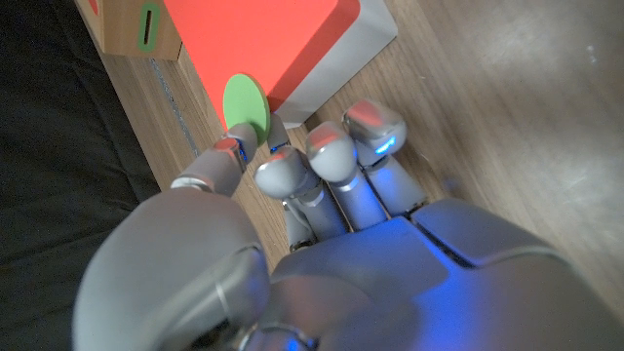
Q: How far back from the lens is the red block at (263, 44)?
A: 5.1in
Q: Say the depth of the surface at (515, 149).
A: 5.0in
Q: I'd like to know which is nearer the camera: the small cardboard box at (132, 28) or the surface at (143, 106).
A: the small cardboard box at (132, 28)
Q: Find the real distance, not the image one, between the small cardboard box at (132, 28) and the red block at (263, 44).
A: 10.2in
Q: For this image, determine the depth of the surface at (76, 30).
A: 22.4in
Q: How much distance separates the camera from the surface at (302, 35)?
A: 4.5in
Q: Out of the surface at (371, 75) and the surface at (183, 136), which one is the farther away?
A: the surface at (183, 136)
